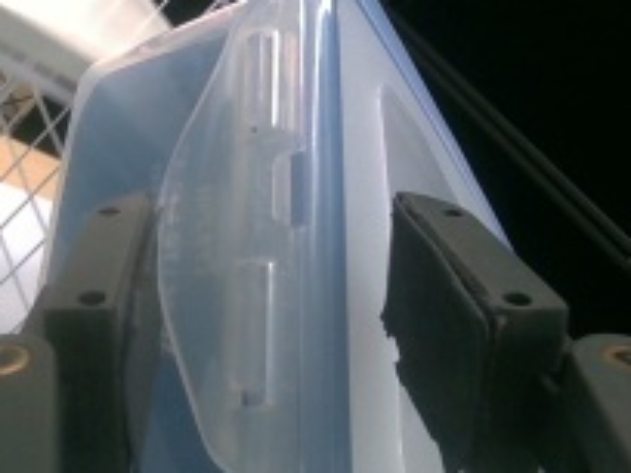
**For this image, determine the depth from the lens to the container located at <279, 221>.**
Approx. 99mm.

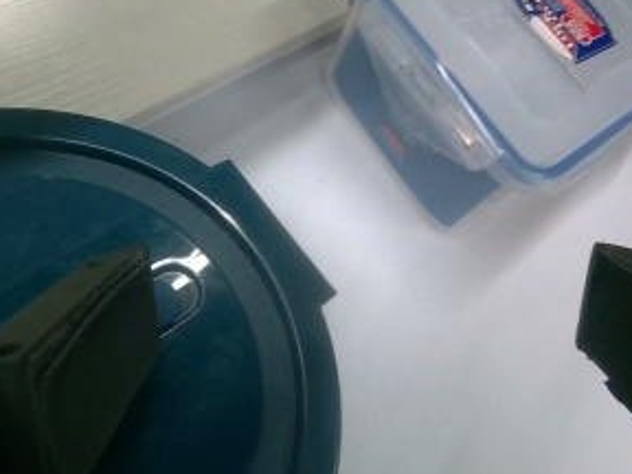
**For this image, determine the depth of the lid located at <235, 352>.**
Approx. 117mm.

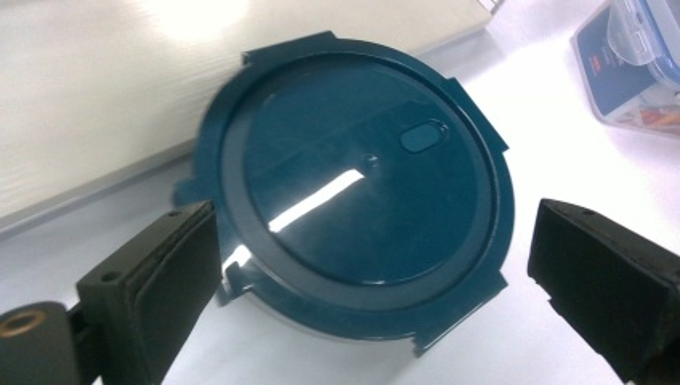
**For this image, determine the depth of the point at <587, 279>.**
Approx. 76mm.

